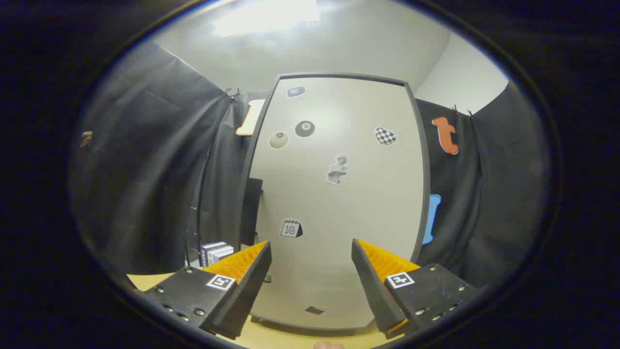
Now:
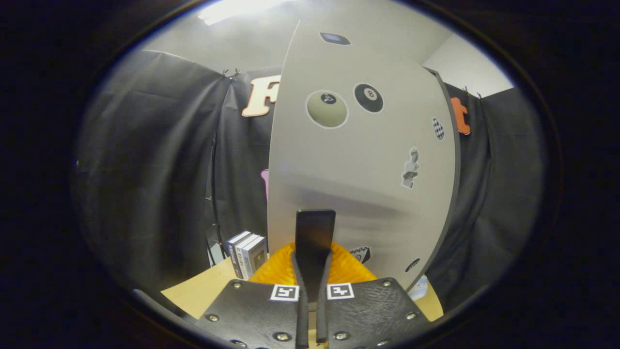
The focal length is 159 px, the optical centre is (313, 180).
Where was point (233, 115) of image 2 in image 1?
[229, 132]
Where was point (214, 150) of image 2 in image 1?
[207, 163]
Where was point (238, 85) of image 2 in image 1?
[237, 104]
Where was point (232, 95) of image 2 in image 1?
[230, 114]
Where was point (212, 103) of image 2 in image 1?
[212, 118]
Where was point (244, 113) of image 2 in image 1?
[238, 132]
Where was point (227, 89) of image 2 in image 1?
[227, 108]
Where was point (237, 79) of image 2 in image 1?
[237, 99]
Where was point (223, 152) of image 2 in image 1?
[213, 166]
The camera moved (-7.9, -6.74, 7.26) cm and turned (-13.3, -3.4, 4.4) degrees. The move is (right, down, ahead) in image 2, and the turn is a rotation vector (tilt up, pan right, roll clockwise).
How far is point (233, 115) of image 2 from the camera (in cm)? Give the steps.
Match in image 1: (229, 132)
Lens distortion: too large to triangulate
Estimated depth ≈ 61.6 cm
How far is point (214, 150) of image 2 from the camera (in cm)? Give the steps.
Match in image 1: (207, 163)
Lens distortion: too large to triangulate
Estimated depth ≈ 67.0 cm
